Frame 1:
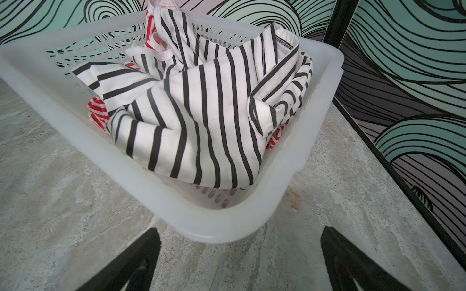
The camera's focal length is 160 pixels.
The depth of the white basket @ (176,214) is 3.1 inches.
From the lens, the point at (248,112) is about 6.7 inches away.
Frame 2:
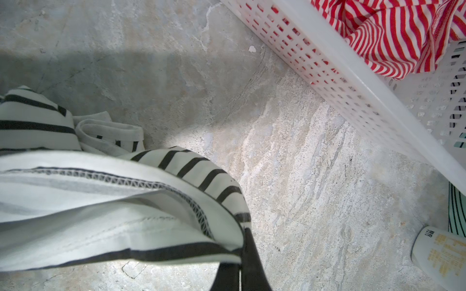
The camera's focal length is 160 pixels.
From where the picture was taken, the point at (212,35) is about 7.2 inches away.
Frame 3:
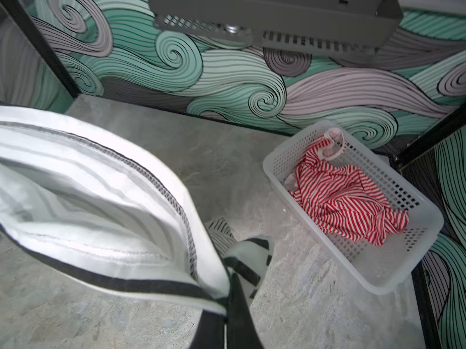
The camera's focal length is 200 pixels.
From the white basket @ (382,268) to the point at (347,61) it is 17.9 inches.
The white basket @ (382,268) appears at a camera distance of 17.1 inches.
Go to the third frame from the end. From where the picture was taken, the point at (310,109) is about 5.4 inches away.
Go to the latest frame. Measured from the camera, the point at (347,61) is 19.7 inches away.
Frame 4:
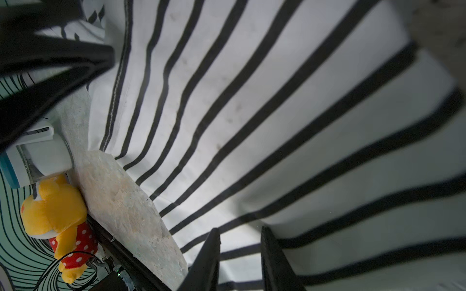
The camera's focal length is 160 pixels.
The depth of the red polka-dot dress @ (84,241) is 13.9 inches.
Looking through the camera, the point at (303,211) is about 3.4 inches away.
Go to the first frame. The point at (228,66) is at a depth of 7.0 inches.
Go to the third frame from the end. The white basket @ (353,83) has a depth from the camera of 4.1 inches.
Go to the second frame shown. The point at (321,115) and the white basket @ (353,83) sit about 4.5 inches from each other.
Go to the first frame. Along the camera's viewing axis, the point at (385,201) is 7.7 inches out.
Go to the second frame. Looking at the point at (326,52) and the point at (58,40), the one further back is the point at (58,40).
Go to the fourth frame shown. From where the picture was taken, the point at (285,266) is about 2.6 inches away.
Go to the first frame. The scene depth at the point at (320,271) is 6.0 inches.
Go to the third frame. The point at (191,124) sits 26.9 inches from the camera.
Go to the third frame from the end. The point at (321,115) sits 8.4 inches from the camera.
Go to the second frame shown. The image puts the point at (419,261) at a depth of 9.8 inches.
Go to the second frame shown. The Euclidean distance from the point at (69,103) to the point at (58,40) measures 2.2 inches.
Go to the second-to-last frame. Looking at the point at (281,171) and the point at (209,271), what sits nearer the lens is the point at (209,271).
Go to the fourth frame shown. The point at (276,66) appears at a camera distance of 2.7 inches.
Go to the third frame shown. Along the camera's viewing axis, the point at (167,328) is 16.4 inches out.
